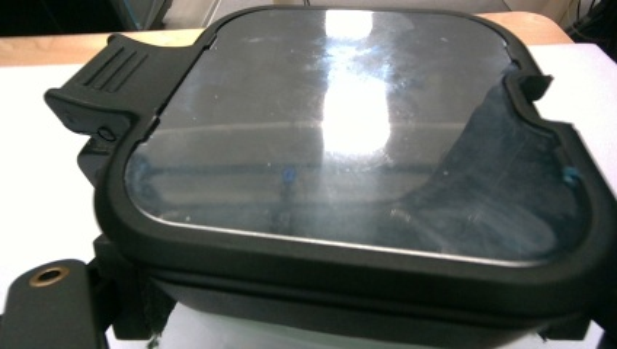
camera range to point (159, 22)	1.259 m
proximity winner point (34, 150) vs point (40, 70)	Point (34, 150)
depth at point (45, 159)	0.178 m
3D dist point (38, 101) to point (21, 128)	0.028 m
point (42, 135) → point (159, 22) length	1.293 m
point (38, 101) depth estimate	0.214 m
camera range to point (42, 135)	0.191 m
